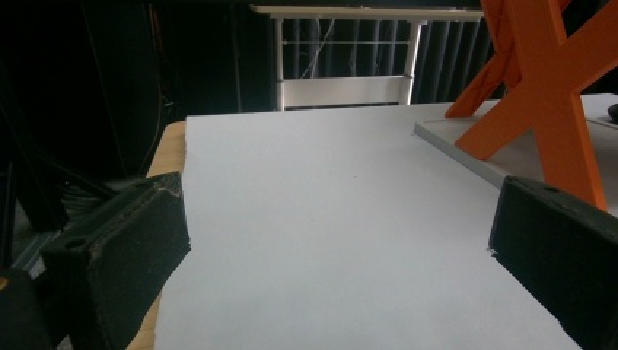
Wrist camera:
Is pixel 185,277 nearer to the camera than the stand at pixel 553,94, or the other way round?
pixel 185,277
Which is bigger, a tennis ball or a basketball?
A basketball is bigger than a tennis ball.
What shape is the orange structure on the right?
It has crossing beams that form an X shape.
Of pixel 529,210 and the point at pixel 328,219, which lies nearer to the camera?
pixel 529,210
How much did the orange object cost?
Can't tell from the photo.
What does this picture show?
Two dark gripper fingers reach over a table with a white surface, with an orange crossed structure on the right and a pale frame in the background.
